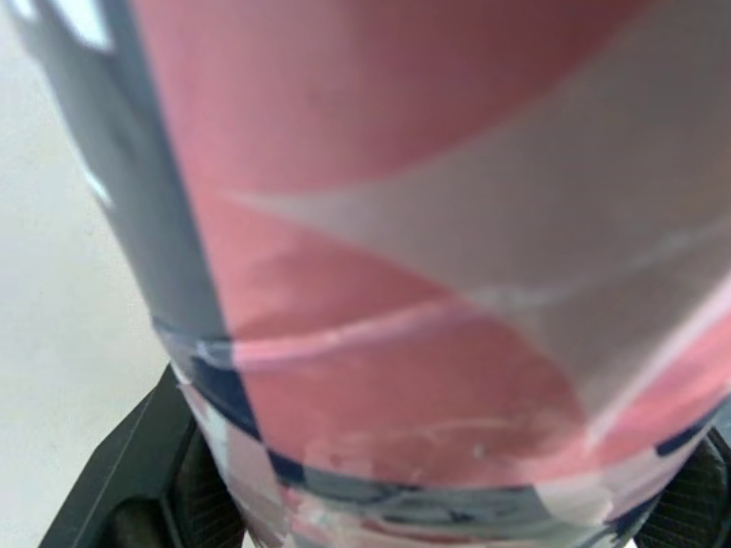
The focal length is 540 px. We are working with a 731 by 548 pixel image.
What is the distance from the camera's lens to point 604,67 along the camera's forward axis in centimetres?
3.8

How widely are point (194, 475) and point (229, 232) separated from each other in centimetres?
3.4

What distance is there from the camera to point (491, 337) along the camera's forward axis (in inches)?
1.89

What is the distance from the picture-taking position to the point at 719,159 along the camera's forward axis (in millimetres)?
42

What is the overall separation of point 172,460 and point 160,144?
0.04 meters

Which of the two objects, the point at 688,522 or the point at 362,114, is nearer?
the point at 362,114

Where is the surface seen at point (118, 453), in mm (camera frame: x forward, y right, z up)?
(66, -30, -22)

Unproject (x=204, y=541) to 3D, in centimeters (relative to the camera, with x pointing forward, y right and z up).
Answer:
(6.7, -2.0, -3.4)

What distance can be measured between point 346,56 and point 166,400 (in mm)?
53

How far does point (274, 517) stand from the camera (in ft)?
0.21

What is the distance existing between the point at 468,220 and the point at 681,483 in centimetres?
5.1

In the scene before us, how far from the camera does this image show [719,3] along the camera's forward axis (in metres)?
0.04

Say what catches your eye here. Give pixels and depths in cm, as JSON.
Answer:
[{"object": "tube", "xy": [430, 225], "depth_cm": 4.4}]

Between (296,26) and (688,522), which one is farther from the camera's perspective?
(688,522)

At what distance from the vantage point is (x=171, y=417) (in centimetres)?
6.9

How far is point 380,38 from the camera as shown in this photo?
3.8 cm

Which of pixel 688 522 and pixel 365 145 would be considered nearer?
pixel 365 145

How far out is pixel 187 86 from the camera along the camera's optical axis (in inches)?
1.70
